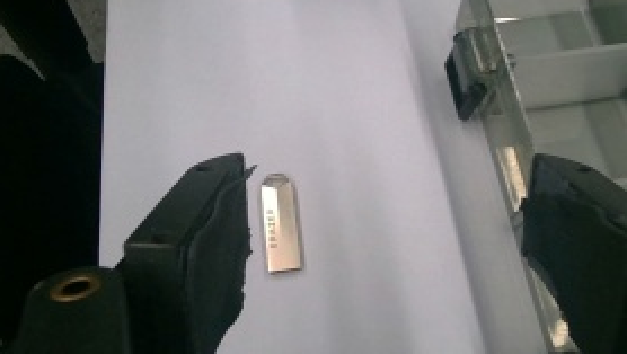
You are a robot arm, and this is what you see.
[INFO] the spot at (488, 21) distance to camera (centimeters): 16.7
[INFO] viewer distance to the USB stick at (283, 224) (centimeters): 18.8
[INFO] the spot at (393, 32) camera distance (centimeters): 21.7
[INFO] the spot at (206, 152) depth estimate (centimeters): 20.2
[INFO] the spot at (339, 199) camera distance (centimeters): 19.2
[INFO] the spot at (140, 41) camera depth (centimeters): 22.2
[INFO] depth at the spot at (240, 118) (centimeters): 20.7
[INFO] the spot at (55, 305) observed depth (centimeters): 6.7
